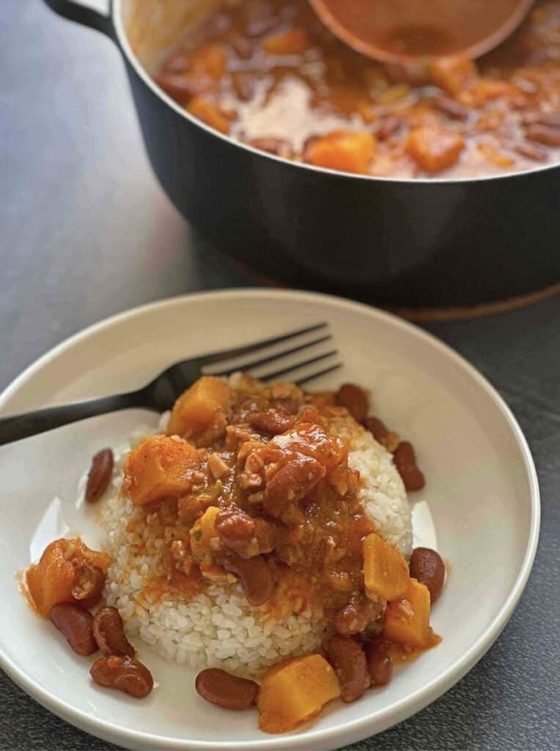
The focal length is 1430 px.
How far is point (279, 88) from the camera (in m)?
0.687
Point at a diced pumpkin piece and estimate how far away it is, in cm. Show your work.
Location: (60, 572)
Edge pixels: (31, 598), (87, 546)
Apparent span = √((87 - 31)² + (598 - 546)²) = 76 px
Physical span ≈ 2.7 cm
Distance from the camera = focal length × physical span / apparent span = 1430 × 2.7 / 76 = 50.8 cm
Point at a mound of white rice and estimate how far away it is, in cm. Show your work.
Location: (227, 606)
Edge pixels: (126, 628), (407, 509)
Apparent span = √((407 - 126)² + (628 - 509)²) = 305 px
Physical span ≈ 10.8 cm
Distance from the camera = focal length × physical span / apparent span = 1430 × 10.8 / 305 = 50.6 cm
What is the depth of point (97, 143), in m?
0.732
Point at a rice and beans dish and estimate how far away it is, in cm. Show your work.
Location: (250, 551)
Edge pixels: (28, 587), (409, 527)
Apparent span = √((409 - 28)² + (587 - 527)²) = 386 px
Physical span ≈ 13.6 cm
Distance from the camera = focal length × physical span / apparent span = 1430 × 13.6 / 386 = 50.4 cm
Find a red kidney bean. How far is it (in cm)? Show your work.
Location: (292, 483)
Edge pixels: (264, 509), (317, 461)
Apparent span = √((317 - 264)² + (509 - 461)²) = 72 px
Physical span ≈ 2.5 cm
Distance from the camera = focal length × physical span / apparent span = 1430 × 2.5 / 72 = 49.7 cm
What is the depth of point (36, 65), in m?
0.778
